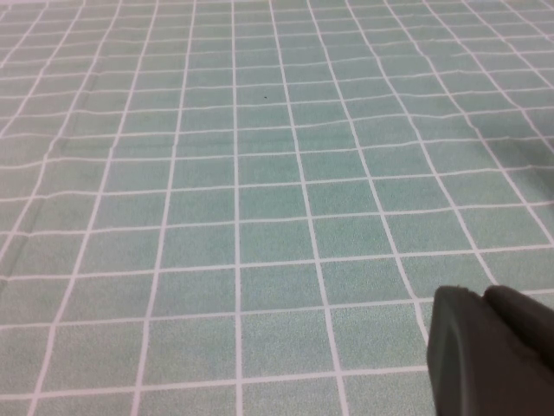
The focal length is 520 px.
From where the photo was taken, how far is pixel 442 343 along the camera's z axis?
0.10 meters

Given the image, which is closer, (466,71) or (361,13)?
(466,71)

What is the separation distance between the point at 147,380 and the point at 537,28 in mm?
548

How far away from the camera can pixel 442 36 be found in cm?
56.2

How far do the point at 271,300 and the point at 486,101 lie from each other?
28.3 centimetres

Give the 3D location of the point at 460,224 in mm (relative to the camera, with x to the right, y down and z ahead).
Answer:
(116, 6, 329)

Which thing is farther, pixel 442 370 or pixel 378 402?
pixel 378 402

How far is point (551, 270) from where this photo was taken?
29.5 centimetres

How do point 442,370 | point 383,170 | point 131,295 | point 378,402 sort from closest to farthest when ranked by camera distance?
point 442,370 → point 378,402 → point 131,295 → point 383,170

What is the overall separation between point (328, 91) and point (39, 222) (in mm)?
269

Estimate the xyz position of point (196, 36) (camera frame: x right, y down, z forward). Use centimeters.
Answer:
(-8.6, -19.9, 58.5)

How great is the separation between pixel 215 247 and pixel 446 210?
150mm

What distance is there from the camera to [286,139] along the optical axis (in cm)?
41.5

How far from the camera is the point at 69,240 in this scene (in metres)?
0.33

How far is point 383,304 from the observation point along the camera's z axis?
0.28 meters

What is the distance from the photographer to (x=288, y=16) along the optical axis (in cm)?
62.4

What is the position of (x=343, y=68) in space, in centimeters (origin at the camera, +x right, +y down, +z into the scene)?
(6.8, -14.4, 51.3)

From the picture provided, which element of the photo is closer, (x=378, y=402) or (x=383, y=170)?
(x=378, y=402)

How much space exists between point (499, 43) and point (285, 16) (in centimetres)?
24.1

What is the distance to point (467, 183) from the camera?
0.36 m

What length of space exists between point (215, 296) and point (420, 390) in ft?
0.38

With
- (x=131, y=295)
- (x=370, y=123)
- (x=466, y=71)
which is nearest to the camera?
(x=131, y=295)

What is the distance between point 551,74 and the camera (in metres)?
0.48
